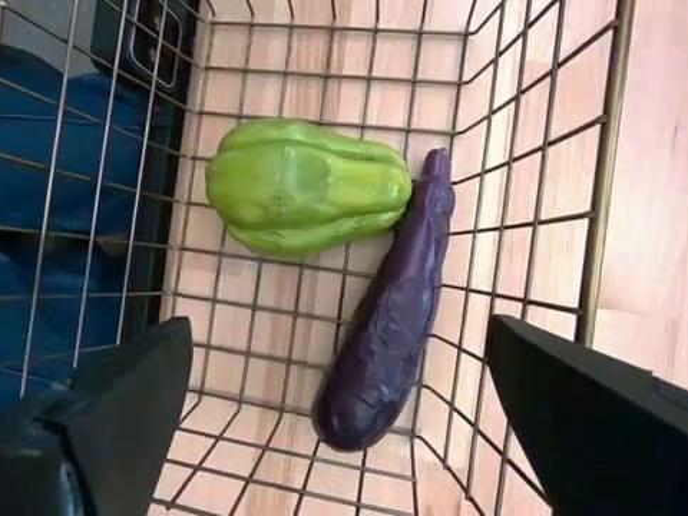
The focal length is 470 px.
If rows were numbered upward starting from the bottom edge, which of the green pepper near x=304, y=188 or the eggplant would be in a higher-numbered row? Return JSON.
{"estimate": "the green pepper"}

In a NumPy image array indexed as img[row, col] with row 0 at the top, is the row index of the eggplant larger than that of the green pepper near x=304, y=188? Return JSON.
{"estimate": "yes"}

